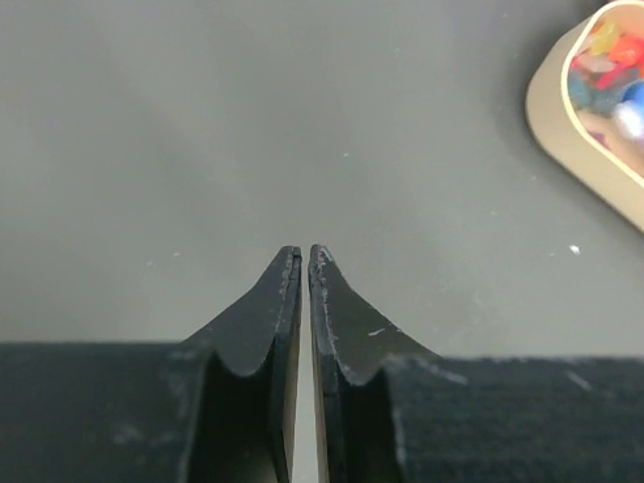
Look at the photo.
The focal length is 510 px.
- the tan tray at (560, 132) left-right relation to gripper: right
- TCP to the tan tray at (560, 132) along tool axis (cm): 14
